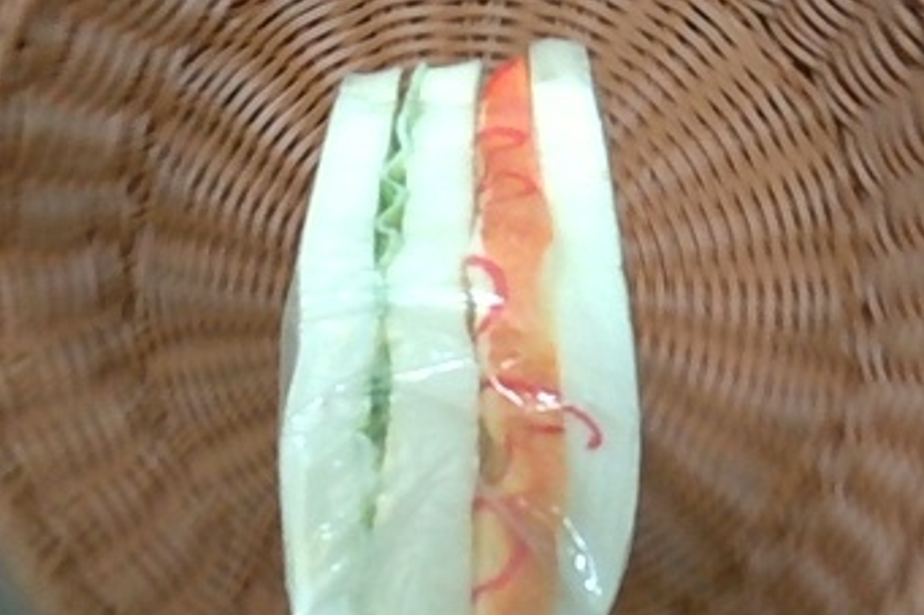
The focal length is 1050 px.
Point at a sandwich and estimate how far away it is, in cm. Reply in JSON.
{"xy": [448, 478], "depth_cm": 13.9}
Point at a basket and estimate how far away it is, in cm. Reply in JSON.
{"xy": [798, 101], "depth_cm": 29.1}
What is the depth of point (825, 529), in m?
0.29
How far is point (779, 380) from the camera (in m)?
0.30
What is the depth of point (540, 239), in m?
0.16
